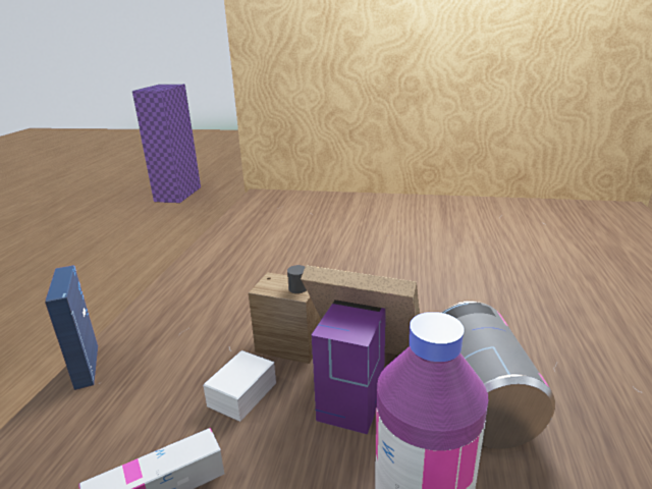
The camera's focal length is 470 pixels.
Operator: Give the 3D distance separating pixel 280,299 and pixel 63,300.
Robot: 0.192m.
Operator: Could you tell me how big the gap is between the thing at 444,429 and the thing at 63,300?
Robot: 0.289m.
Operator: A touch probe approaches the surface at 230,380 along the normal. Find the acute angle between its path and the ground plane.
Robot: 90 deg.
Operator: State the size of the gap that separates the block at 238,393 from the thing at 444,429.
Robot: 0.130m.
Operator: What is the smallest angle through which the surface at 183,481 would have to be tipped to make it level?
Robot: 90 deg.
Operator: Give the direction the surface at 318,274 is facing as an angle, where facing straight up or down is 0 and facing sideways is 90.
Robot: 31 deg.
